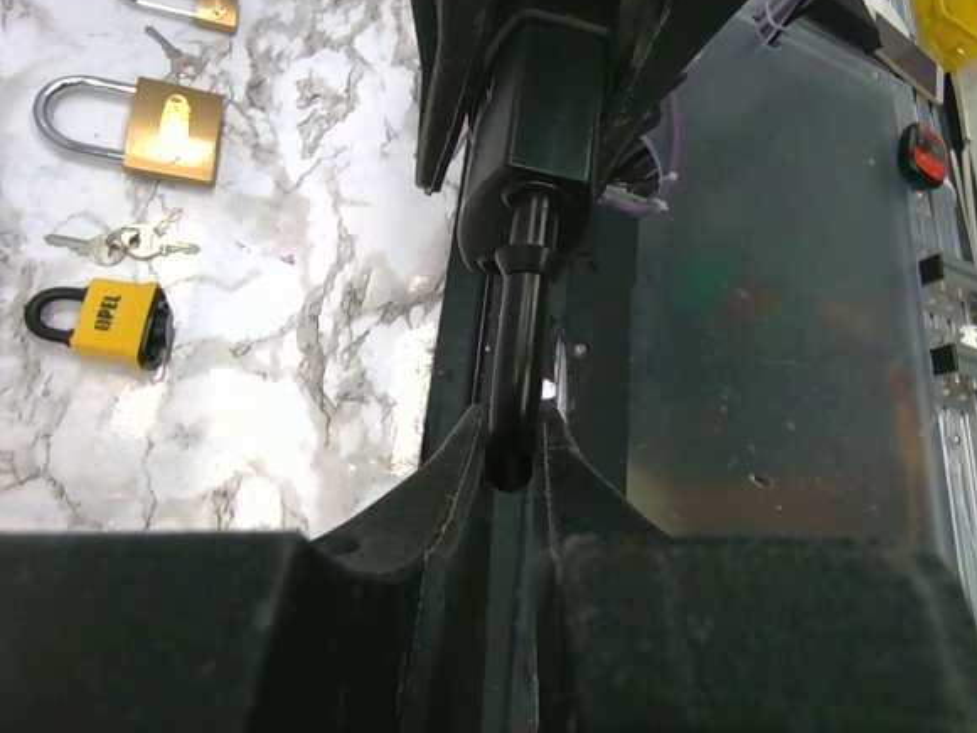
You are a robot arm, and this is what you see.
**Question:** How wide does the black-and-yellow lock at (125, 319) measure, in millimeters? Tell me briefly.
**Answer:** From the image, the width of the black-and-yellow lock at (125, 319) is estimated at 43 millimeters.

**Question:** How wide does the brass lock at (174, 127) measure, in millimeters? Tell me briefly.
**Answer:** From the image, the width of the brass lock at (174, 127) is estimated at 51 millimeters.

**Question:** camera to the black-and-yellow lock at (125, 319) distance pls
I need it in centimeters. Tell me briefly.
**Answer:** Measured from the camera, the black-and-yellow lock at (125, 319) is 36.0 centimeters away.

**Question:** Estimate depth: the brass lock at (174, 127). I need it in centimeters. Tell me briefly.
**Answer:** From where the picture was taken, the brass lock at (174, 127) is about 41.8 centimeters away.

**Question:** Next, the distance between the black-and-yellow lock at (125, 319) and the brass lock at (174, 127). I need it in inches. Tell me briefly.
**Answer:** Going straight from the black-and-yellow lock at (125, 319) to the brass lock at (174, 127) covers 5.4 inches.

